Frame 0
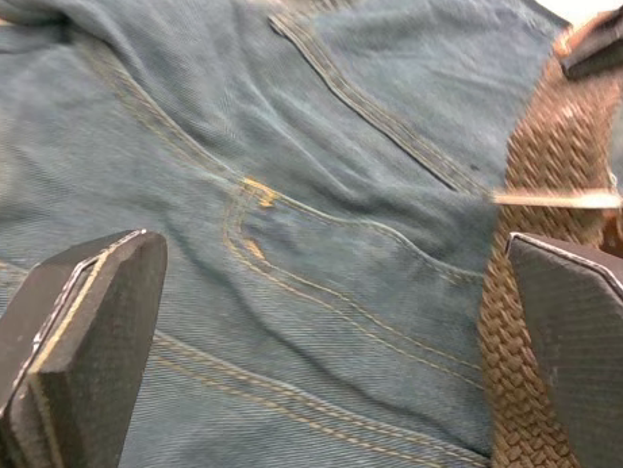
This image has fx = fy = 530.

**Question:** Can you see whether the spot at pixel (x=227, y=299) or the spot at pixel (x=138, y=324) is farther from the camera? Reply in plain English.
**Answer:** It would be the spot at pixel (x=227, y=299).

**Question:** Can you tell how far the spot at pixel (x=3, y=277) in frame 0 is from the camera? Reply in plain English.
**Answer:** Its depth is about 196 millimeters.

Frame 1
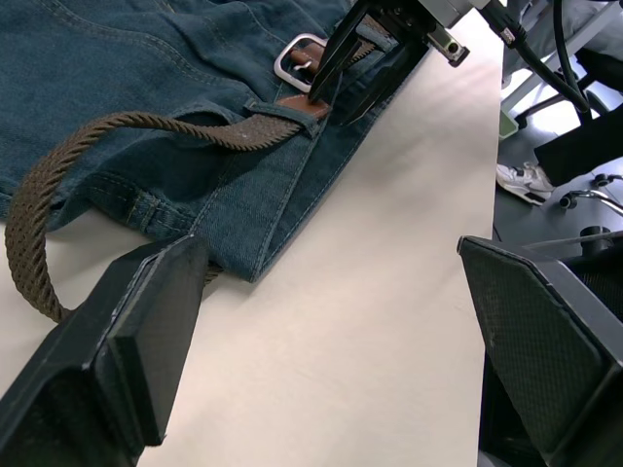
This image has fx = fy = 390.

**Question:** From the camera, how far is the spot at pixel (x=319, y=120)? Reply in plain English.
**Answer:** I'd estimate 275 millimeters.

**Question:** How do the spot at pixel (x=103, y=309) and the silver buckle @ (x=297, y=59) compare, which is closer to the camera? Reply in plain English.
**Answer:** That would be the spot at pixel (x=103, y=309).

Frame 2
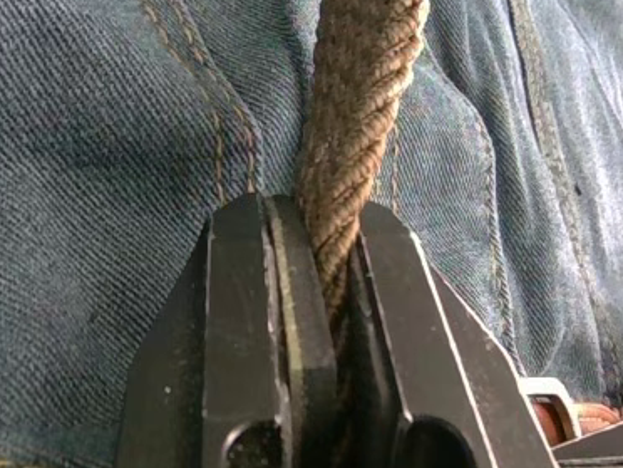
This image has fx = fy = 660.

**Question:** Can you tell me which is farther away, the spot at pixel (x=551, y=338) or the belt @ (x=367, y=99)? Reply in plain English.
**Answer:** That would be the spot at pixel (x=551, y=338).

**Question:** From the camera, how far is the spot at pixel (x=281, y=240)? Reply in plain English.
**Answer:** It's 77 millimeters away.

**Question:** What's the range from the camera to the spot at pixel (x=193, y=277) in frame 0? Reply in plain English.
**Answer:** About 208 millimeters.

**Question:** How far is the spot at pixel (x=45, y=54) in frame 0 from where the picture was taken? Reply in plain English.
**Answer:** The depth is 263 millimeters.

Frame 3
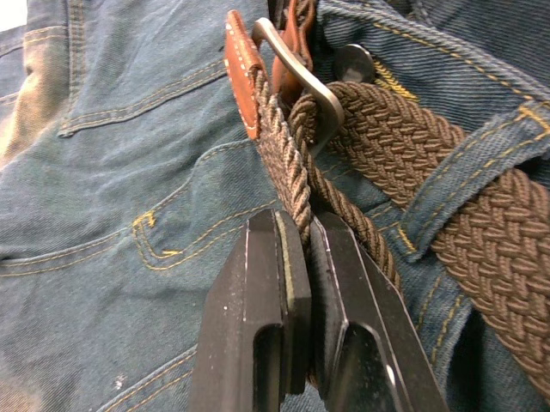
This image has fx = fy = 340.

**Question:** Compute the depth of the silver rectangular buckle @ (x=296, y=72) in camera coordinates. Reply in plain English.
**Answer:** Roughly 95 millimeters.

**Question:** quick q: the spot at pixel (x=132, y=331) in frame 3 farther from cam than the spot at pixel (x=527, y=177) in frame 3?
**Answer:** yes

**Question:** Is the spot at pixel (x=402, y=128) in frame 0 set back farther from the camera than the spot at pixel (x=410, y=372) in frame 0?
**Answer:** yes

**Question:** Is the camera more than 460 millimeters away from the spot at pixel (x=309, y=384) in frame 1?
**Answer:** no

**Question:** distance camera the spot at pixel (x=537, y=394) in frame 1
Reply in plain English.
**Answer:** Depth: 70 millimeters.

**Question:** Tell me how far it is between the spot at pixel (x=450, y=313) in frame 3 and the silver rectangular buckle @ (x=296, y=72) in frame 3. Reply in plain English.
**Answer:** They're about 76 millimeters apart.

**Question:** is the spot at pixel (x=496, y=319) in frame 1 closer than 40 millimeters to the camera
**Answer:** no

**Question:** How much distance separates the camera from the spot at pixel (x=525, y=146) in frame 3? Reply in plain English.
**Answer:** Maybe 74 millimeters.

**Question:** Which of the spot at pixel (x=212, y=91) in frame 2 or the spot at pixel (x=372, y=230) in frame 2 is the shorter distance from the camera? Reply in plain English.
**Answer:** The spot at pixel (x=372, y=230) in frame 2 is closer to the camera.

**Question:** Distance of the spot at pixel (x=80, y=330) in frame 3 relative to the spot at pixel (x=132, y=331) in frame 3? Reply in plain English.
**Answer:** 39 millimeters or so.

